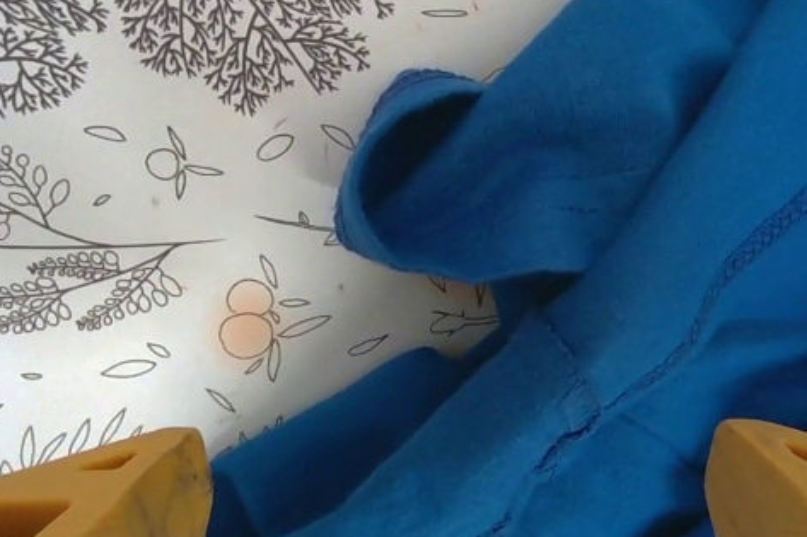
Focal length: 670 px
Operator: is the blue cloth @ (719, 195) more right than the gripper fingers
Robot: yes
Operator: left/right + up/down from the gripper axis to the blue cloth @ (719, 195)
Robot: right: 4.7 cm; up: 2.3 cm
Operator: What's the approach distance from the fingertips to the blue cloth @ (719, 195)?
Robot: about 4.0 cm
